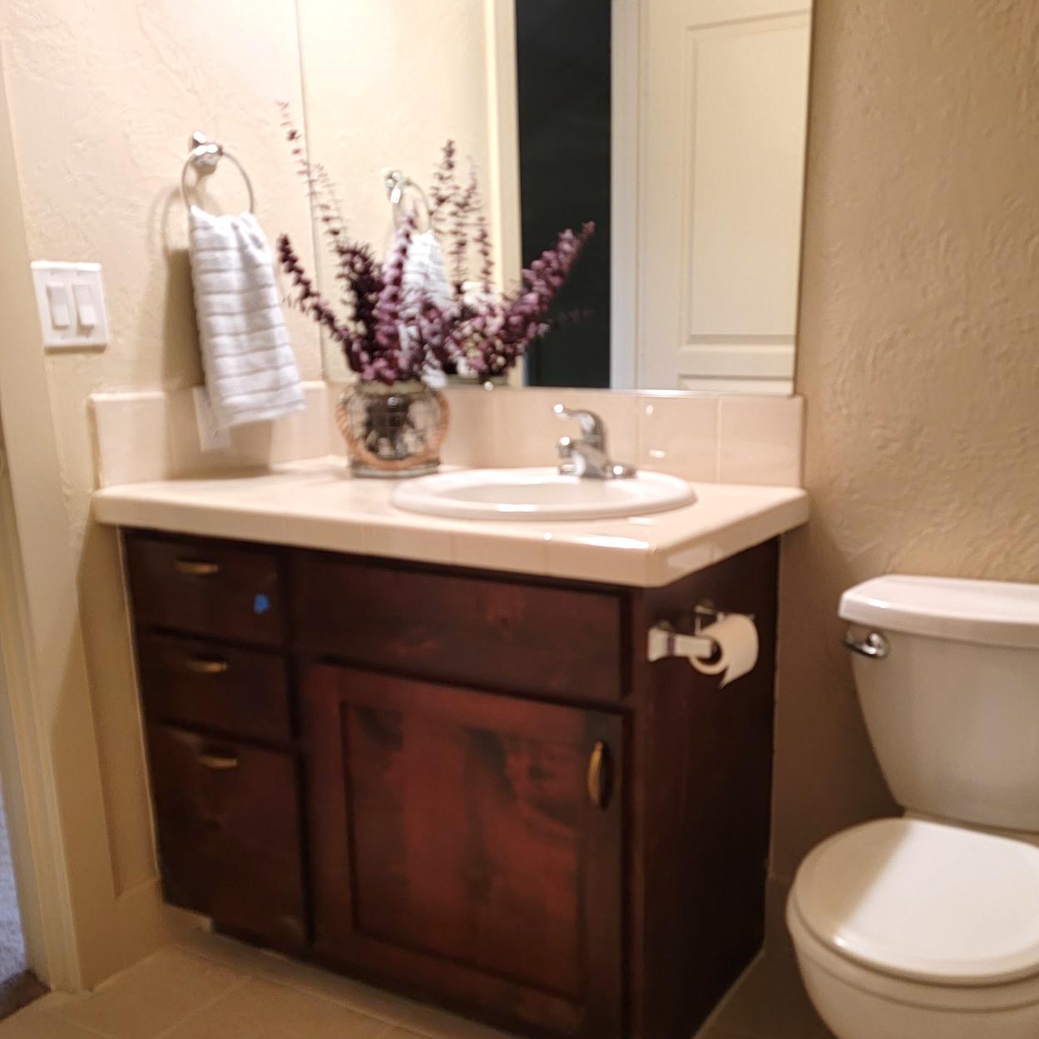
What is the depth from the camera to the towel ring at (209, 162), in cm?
206.7
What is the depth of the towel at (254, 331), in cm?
208.3
